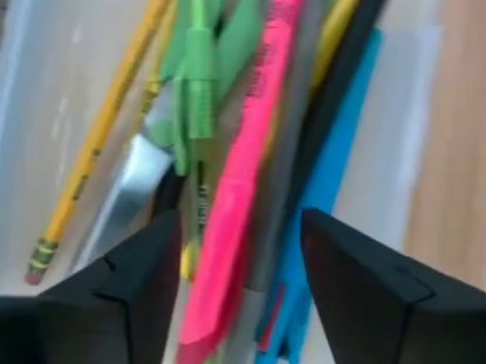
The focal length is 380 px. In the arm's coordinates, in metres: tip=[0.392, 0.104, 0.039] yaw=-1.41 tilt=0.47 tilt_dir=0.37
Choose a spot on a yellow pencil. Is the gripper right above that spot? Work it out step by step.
Yellow pencil: at (107, 123)
Where the gripper would land: (244, 225)
Error right in the image: about -0.055 m
Error up in the image: about 0.039 m
Image right, in the arm's axes = (cos(yaw), sin(yaw)) = (cos(-1.41), sin(-1.41)) = (0.160, -0.987)
Image up, in the arm's axes = (-sin(yaw), cos(yaw)) = (0.987, 0.160)
Move = error right * image right + error up * image up = -0.055 * (0.160, -0.987) + 0.039 * (0.987, 0.160) = (0.030, 0.061) m
New position = tip + move = (0.392, 0.104) + (0.030, 0.061) = (0.422, 0.165) m
Distance to move = sqrt(0.030^2 + 0.061^2) = 0.068 m
Lined up (within 0.02 m)? 0.068 >= 0.02, so no
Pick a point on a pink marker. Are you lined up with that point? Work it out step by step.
Pink marker: at (253, 170)
Where the gripper would land: (244, 225)
Error right in the image: about 0.003 m
Error up in the image: about 0.018 m
Image right, in the arm's axes = (cos(yaw), sin(yaw)) = (cos(-1.41), sin(-1.41)) = (0.160, -0.987)
Image up, in the arm's axes = (-sin(yaw), cos(yaw)) = (0.987, 0.160)
Move = error right * image right + error up * image up = 0.003 * (0.160, -0.987) + 0.018 * (0.987, 0.160) = (0.018, 0.000) m
New position = tip + move = (0.392, 0.104) + (0.018, 0.000) = (0.410, 0.104) m
Distance to move = sqrt(0.018^2 + 0.000^2) = 0.018 m
Lined up (within 0.02 m)? 0.018 < 0.02, so yes
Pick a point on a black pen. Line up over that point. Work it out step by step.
Black pen: at (353, 64)
Where the gripper would land: (244, 225)
Error right in the image: about 0.037 m
Error up in the image: about 0.054 m
Image right, in the arm's axes = (cos(yaw), sin(yaw)) = (cos(-1.41), sin(-1.41)) = (0.160, -0.987)
Image up, in the arm's axes = (-sin(yaw), cos(yaw)) = (0.987, 0.160)
Move = error right * image right + error up * image up = 0.037 * (0.160, -0.987) + 0.054 * (0.987, 0.160) = (0.059, -0.028) m
New position = tip + move = (0.392, 0.104) + (0.059, -0.028) = (0.451, 0.076) m
Distance to move = sqrt(0.059^2 + (-0.028)^2) = 0.065 m
Lined up before the move (within 0.02 m)? 0.065 >= 0.02, so no
